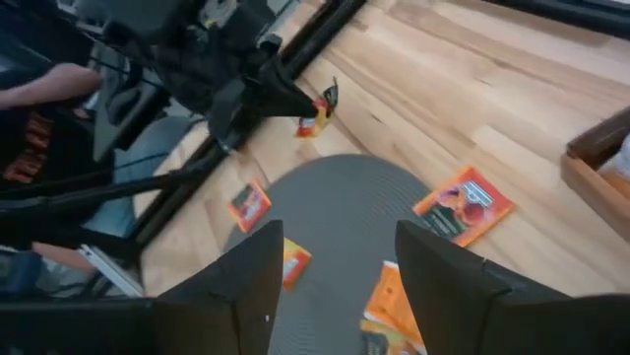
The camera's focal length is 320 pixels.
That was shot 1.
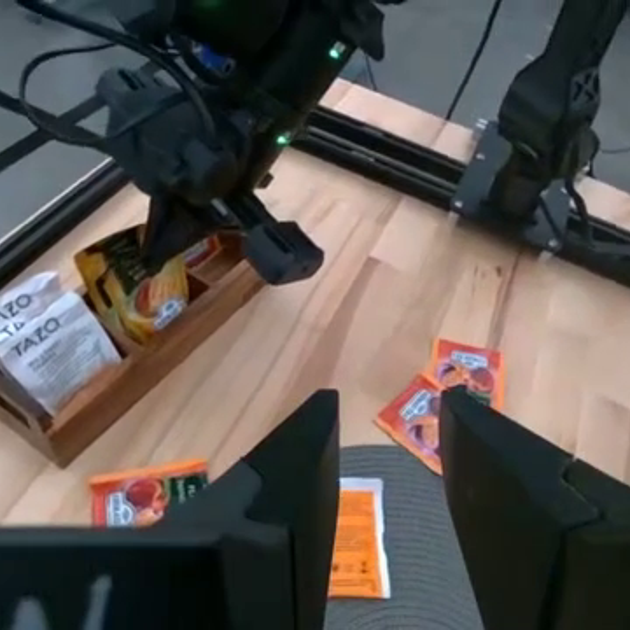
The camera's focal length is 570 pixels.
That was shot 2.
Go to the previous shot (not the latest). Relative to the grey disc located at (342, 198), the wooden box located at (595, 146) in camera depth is closer.
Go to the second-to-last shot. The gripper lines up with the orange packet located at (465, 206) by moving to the right.
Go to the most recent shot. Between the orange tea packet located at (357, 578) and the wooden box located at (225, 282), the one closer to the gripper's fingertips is the orange tea packet.
